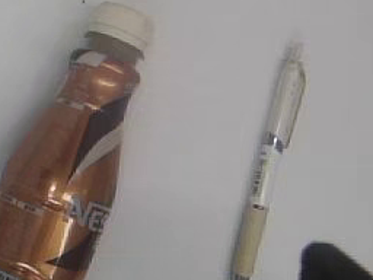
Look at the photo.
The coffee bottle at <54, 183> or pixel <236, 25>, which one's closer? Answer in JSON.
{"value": "coffee bottle at <54, 183>"}
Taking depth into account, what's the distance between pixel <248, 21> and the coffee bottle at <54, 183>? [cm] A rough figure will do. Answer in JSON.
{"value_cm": 15}
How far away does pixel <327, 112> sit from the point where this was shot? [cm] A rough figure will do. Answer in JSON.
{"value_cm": 42}
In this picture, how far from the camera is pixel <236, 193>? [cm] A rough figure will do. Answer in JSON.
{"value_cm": 41}
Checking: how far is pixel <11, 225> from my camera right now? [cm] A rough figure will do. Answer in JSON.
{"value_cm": 33}
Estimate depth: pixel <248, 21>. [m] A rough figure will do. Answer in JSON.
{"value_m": 0.41}
